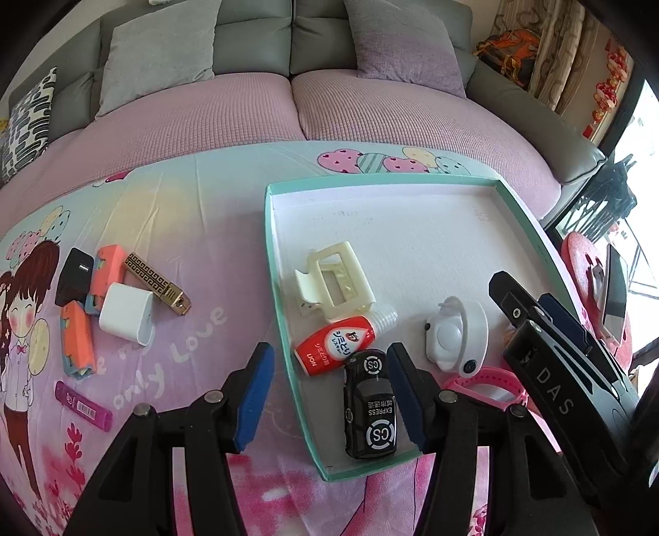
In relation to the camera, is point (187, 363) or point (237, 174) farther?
point (237, 174)

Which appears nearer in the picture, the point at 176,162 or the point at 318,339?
the point at 318,339

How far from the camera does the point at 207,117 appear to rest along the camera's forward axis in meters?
0.346

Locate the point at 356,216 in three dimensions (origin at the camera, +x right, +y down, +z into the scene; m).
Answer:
(0.027, -0.064, 0.233)

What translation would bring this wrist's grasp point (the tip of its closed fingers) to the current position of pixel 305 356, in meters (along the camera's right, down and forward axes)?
(-0.014, 0.010, 0.021)

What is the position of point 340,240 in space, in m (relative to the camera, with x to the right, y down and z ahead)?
(0.011, -0.038, 0.219)

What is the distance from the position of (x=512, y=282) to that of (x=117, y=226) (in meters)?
0.362

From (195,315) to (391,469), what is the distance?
0.184m

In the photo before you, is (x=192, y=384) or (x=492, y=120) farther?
(x=492, y=120)

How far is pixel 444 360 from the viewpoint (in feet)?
0.541

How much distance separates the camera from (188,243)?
207 mm

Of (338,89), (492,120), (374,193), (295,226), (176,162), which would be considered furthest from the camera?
(492,120)

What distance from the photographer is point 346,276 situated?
0.560ft

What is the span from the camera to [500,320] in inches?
7.59

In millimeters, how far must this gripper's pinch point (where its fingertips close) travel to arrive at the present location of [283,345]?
31

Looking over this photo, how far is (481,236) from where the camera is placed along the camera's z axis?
0.239 meters

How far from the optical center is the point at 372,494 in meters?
0.126

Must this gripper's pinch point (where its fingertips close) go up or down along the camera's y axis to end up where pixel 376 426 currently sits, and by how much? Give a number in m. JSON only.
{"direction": "down", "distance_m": 0.046}

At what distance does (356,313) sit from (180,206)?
211 mm

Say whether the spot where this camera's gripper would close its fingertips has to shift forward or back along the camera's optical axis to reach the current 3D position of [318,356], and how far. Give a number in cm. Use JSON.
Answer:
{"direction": "forward", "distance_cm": 2.2}

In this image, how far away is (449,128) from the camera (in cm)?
41.2

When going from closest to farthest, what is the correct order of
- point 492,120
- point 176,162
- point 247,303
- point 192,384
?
1. point 192,384
2. point 247,303
3. point 176,162
4. point 492,120

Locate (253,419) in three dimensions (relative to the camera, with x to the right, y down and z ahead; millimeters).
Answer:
(-27, 49, 80)

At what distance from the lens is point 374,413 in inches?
5.03

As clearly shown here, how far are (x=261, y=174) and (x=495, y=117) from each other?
832 mm

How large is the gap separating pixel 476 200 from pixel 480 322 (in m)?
0.203

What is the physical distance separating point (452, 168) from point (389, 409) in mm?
334
